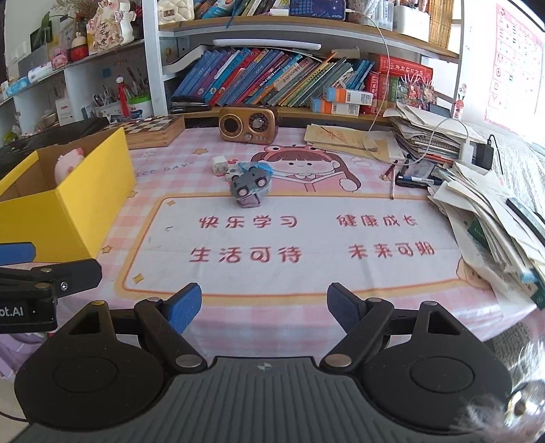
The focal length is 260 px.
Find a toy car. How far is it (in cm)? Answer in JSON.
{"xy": [248, 188], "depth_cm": 35.6}
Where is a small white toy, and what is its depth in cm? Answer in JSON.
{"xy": [220, 165], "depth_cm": 45.2}
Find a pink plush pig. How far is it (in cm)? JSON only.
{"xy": [67, 162], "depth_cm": 34.2}
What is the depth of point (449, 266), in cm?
28.1
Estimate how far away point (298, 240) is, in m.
0.328
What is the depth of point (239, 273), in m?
0.286
